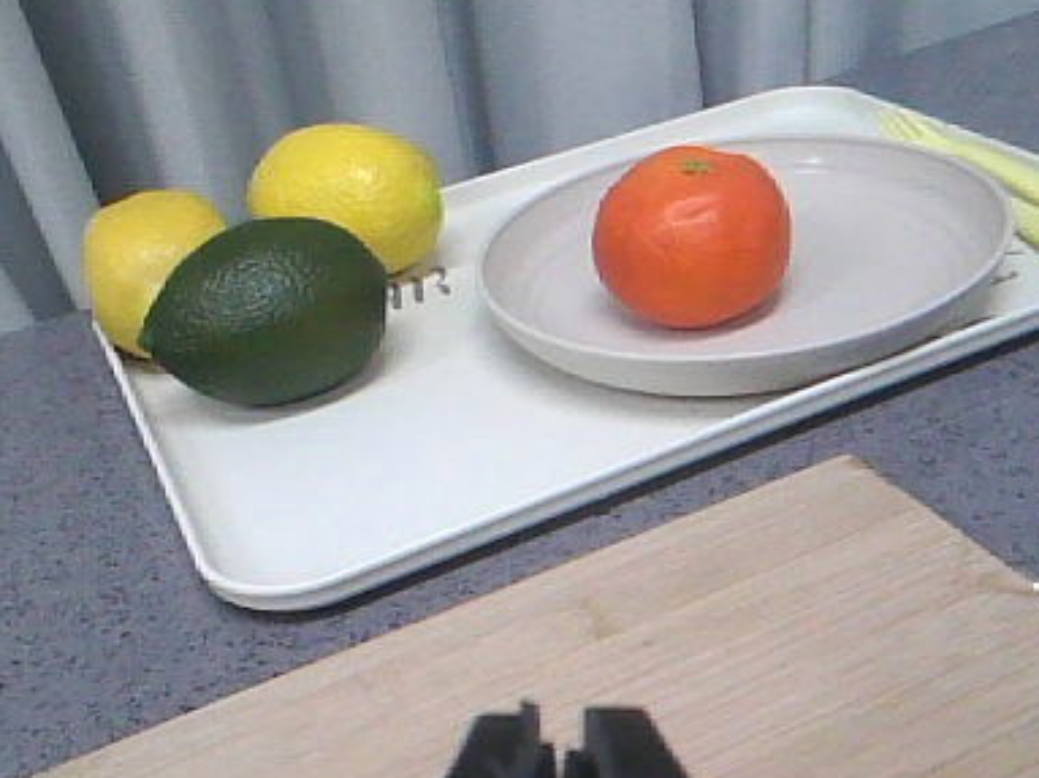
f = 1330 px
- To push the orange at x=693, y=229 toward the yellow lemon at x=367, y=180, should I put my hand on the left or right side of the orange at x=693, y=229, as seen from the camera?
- right
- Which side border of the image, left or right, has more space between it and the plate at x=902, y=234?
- left
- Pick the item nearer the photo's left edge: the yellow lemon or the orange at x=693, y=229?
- the yellow lemon
